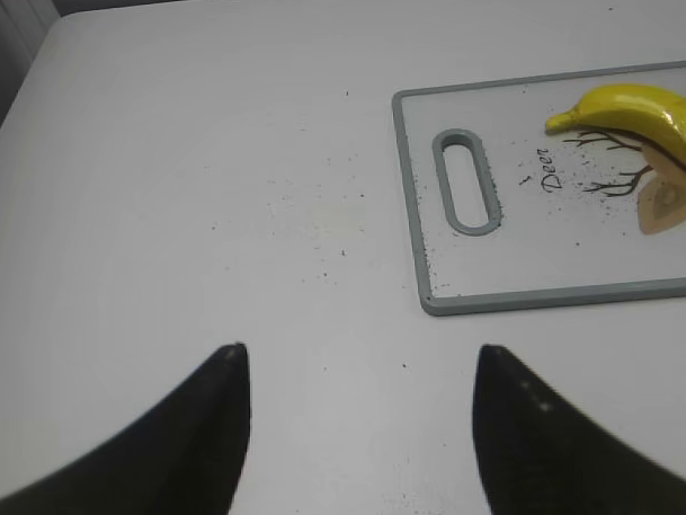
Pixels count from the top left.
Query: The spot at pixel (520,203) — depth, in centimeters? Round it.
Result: Roughly 41 cm.
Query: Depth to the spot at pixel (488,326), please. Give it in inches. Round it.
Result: Roughly 14 in.
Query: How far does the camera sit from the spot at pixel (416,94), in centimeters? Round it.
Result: Roughly 49 cm.
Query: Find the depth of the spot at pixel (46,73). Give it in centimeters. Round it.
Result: Roughly 57 cm.
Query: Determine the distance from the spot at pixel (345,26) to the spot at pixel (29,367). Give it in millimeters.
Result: Roughly 425 mm.
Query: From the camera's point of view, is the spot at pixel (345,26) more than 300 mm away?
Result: Yep.
